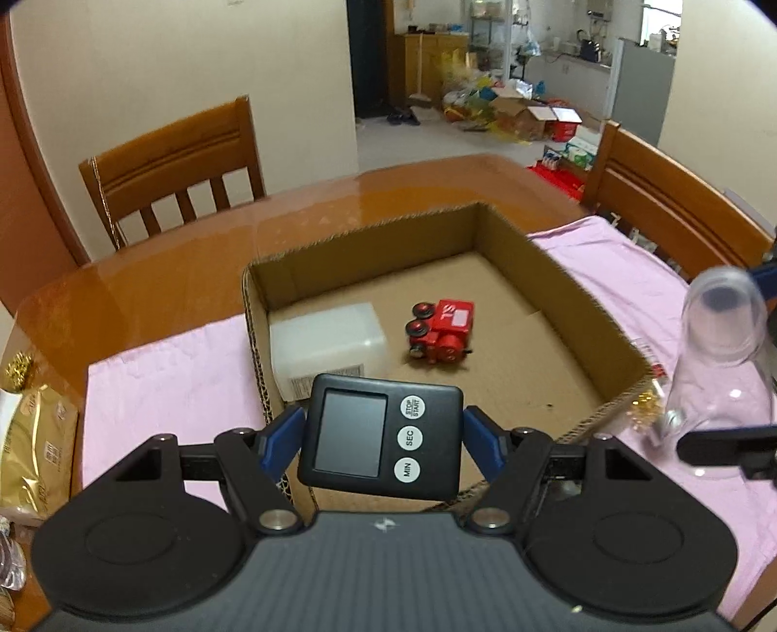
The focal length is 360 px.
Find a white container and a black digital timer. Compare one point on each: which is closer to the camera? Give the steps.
White container: at (344, 341), depth ≈ 25.1 cm
Black digital timer: at (381, 437), depth ≈ 13.3 cm
Depths: 13.3 < 25.1
Closer to the camera: black digital timer
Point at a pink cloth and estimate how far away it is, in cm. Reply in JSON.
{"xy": [190, 385], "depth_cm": 29.6}
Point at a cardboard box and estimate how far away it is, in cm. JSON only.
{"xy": [551, 365], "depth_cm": 28.2}
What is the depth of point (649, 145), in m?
0.43
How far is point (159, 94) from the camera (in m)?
1.26
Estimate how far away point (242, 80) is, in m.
1.41
